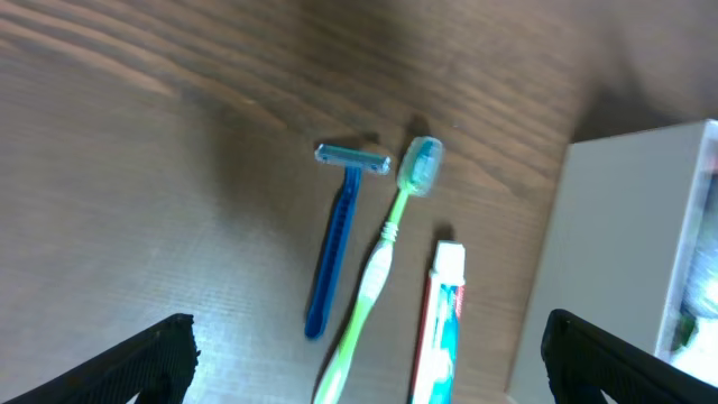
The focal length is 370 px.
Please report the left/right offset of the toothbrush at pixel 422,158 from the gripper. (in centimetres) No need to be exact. right: 4
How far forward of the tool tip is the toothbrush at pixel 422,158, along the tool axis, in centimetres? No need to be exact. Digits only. 13
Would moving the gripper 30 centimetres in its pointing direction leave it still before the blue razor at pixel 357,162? no
